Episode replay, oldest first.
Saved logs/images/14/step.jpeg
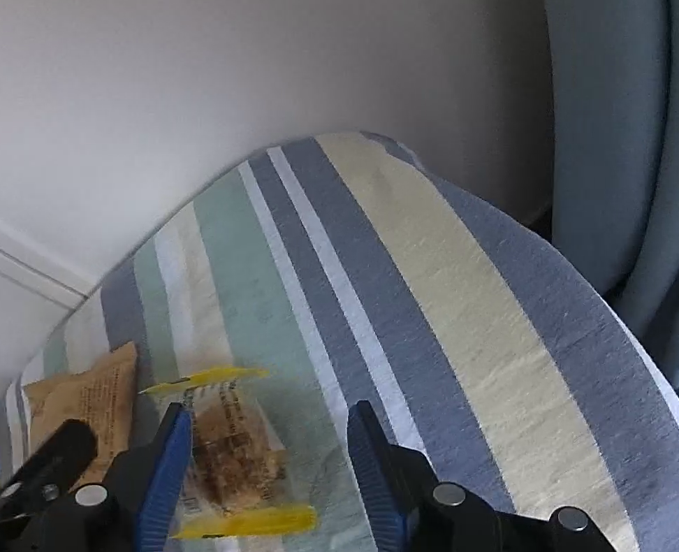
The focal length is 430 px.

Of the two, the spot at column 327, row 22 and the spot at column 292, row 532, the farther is the spot at column 327, row 22.
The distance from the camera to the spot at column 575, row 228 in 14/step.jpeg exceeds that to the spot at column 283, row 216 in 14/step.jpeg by 3 inches.
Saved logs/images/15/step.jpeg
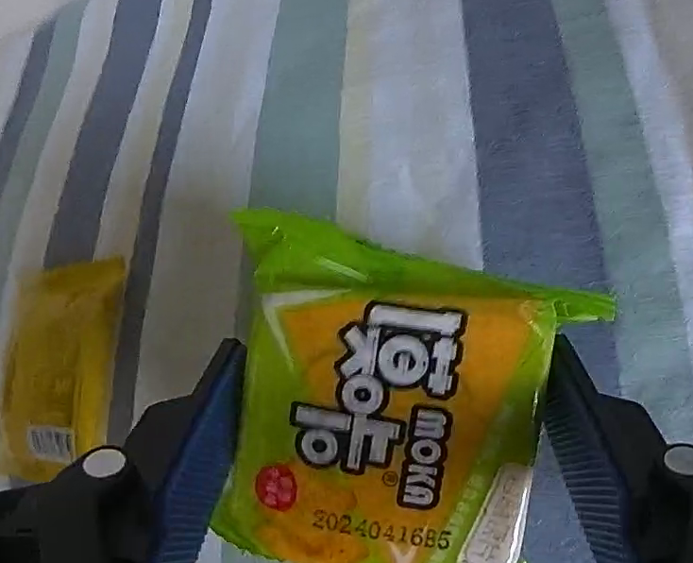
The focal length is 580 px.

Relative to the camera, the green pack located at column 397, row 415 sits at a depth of 4 inches.
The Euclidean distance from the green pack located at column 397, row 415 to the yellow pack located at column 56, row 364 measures 5 inches.
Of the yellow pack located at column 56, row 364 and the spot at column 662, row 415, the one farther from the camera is the yellow pack located at column 56, row 364.
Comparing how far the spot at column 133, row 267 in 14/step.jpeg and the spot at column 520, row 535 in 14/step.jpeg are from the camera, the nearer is the spot at column 520, row 535 in 14/step.jpeg.
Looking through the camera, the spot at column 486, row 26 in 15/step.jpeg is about 7 inches away.
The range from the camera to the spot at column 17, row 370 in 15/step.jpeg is 7 inches.
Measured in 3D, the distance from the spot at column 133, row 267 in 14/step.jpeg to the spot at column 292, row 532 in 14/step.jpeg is 7 inches.
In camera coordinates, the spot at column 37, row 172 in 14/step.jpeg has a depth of 7 inches.
